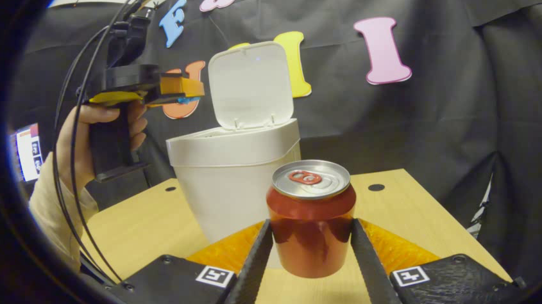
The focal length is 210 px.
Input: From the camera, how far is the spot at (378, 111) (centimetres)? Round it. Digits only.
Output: 63
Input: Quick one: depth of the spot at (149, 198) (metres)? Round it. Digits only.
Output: 0.80
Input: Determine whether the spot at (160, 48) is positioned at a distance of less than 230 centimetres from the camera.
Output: Yes.
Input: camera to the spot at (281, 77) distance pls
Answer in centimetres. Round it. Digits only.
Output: 40
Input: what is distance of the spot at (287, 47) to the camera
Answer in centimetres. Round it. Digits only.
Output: 72
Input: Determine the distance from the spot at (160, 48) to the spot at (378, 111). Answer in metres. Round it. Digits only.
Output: 1.29
